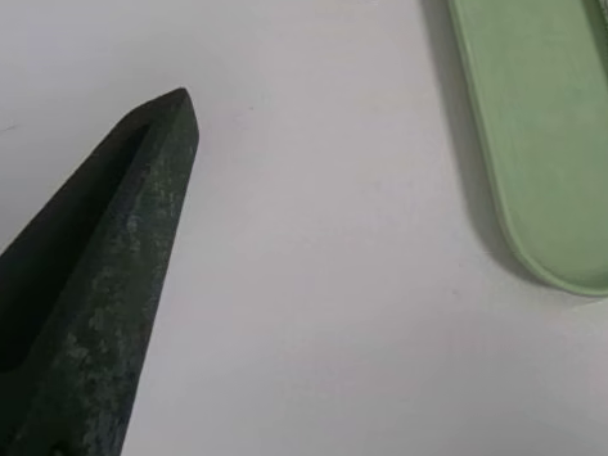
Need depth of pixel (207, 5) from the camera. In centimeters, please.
Depth: 28 cm.
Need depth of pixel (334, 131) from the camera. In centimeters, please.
Depth: 28 cm.
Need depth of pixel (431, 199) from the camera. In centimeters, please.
Depth: 28 cm.
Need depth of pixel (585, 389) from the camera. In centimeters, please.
Depth: 28 cm.
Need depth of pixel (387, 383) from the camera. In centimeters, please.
Depth: 27 cm.
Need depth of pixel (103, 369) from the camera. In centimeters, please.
Depth: 9 cm.
